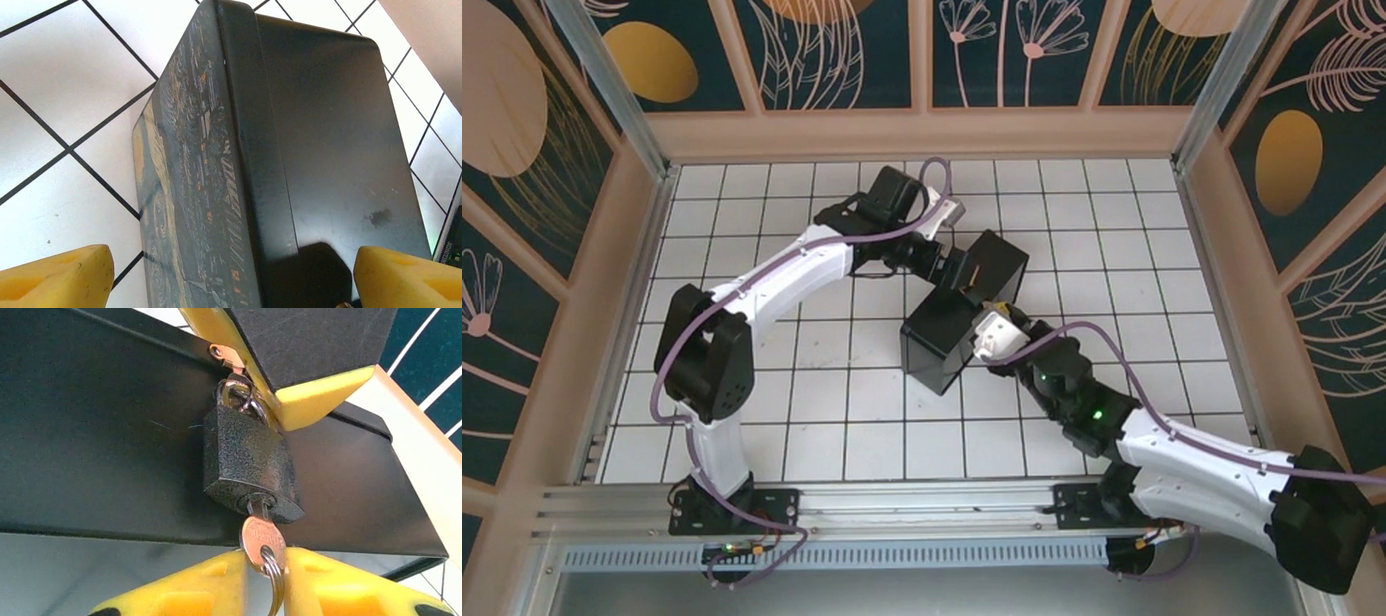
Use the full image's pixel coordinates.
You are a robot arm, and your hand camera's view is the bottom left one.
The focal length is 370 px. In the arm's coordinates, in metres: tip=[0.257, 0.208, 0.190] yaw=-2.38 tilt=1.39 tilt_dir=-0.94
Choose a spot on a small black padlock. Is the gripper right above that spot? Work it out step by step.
Small black padlock: pixel (247, 461)
Where the gripper would land: (263, 567)
Gap right in the image ≈ -0.011 m
Gap up in the image ≈ 0.027 m
Image right, in the arm's axes = (cos(yaw), sin(yaw)) = (cos(-2.38), sin(-2.38)) = (-0.724, -0.690)
Image up, in the arm's axes = (-sin(yaw), cos(yaw)) = (0.690, -0.724)
Move = gap right · image right + gap up · image up = -0.011 · (-0.724, -0.690) + 0.027 · (0.690, -0.724) = (0.027, -0.012) m
Goal = tip + move = (0.257, 0.208) + (0.027, -0.012) = (0.284, 0.196) m
Distance to move = √(0.027² + (-0.012)²) = 0.030 m
Lined up (within 0.02 m)? 0.030 ≥ 0.02, so no
